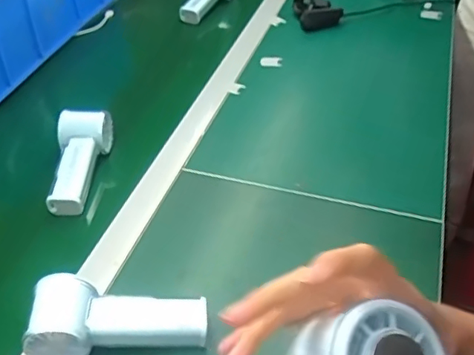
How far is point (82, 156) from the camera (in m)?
0.63
